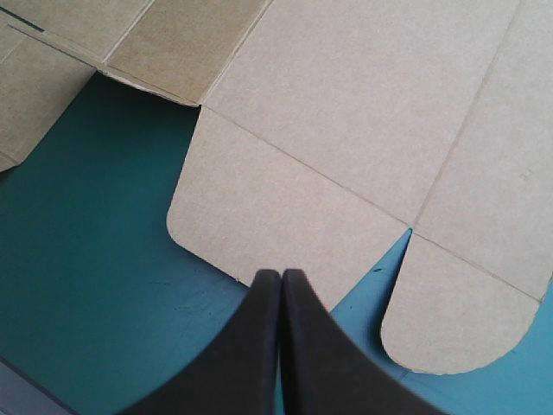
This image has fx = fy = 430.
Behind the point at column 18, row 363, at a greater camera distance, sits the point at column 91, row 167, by 44 millimeters.
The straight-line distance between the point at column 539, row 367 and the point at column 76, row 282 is 328 millimeters.
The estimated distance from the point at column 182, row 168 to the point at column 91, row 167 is 72 millimeters.
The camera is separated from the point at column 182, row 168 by 330 millimeters.
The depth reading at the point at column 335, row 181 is 330 millimeters.
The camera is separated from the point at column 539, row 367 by 295 millimeters.
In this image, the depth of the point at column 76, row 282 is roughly 307 millimeters.
